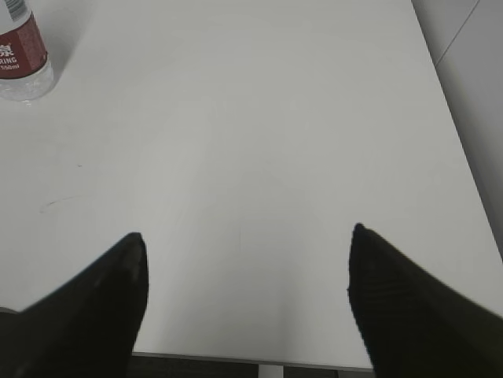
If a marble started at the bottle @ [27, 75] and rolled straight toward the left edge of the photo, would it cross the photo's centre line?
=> No.
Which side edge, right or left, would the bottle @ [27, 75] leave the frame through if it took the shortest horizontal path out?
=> Left.
